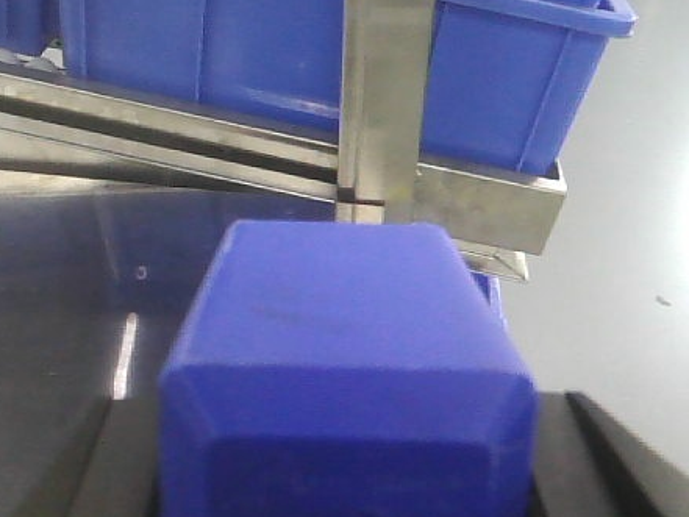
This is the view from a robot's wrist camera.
the camera and point (27, 88) more than 300mm apart?
Answer:
Yes
Is the camera more than 200mm away from point (333, 381)?
Answer:
No
Report the depth value at point (402, 433). (in millimeters) Number only.
Answer:
76
Camera distance of point (408, 336)? (in millimeters) Number only.
Answer:
86
Depth reading at point (547, 370)? (in millimeters) Number only.
Answer:
1538
Can you tell how far point (666, 281) is from the camera? (in millimeters) Number only.
Answer:
1752
